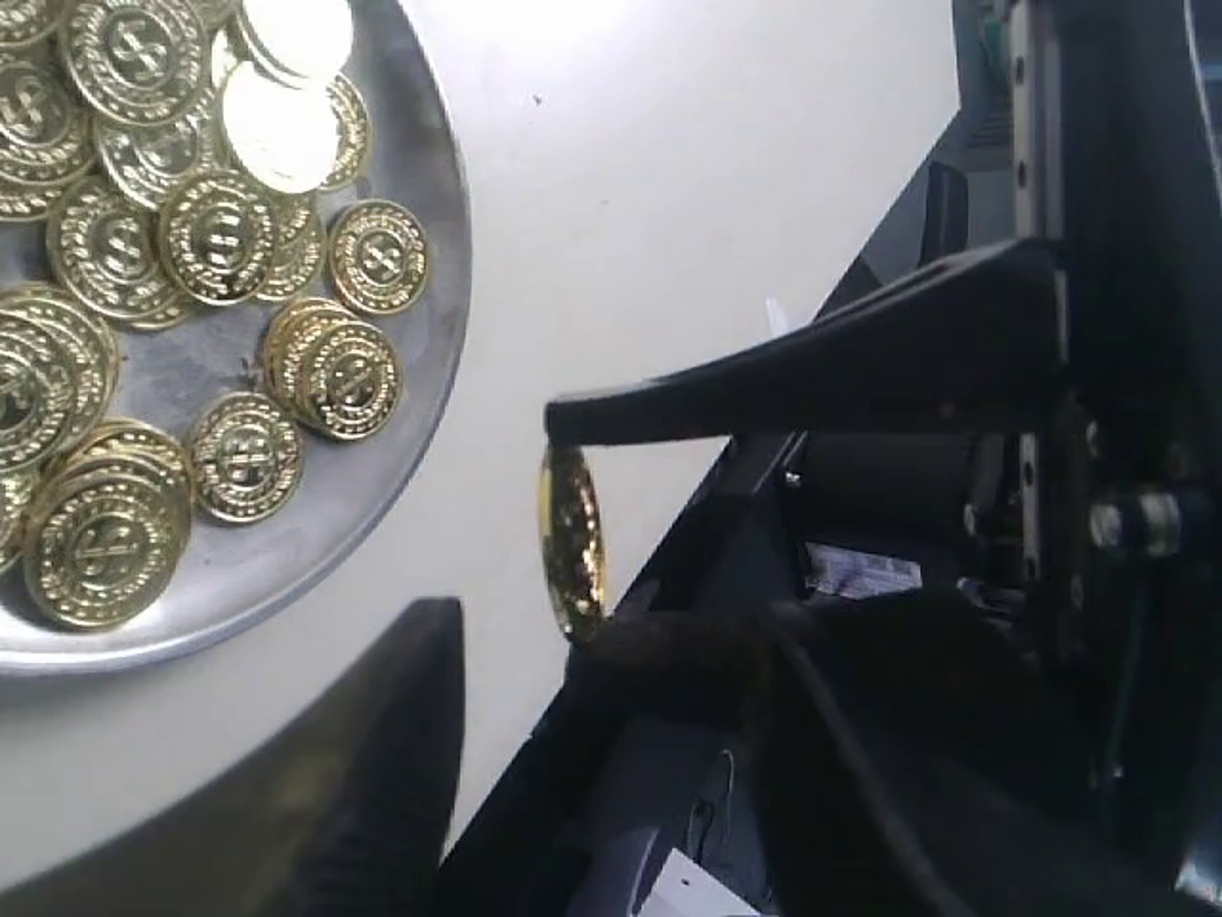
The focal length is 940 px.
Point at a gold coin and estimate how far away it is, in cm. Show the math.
Location: (379, 253)
Endpoints: (379, 201), (379, 314)
Apparent span = 314 − 201 = 113 px
Real span ≈ 3.3 cm
Distance from the camera = focal length × real span ÷ apparent span = 940 × 3.3 ÷ 113 = 27.5 cm
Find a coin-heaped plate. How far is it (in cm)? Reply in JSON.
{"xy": [180, 367], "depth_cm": 23.9}
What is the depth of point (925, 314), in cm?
13.9
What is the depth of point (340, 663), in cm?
29.0
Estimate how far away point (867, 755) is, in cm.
8.2
